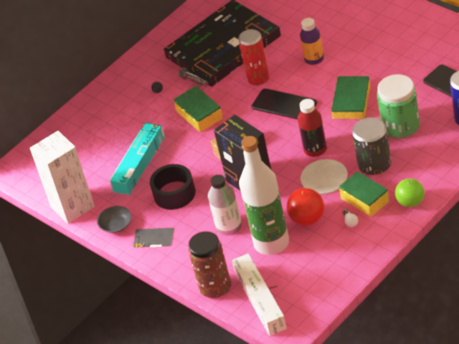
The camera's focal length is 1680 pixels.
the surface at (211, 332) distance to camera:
14.0 feet
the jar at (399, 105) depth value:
11.9 feet
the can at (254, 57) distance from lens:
12.6 feet
